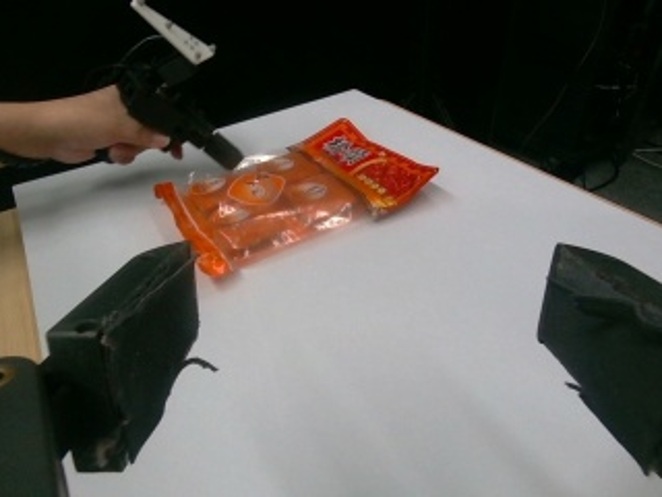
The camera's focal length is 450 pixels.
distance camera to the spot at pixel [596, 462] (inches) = 9.8
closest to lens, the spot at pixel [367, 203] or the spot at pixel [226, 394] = spot at pixel [226, 394]
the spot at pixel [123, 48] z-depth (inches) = 41.4
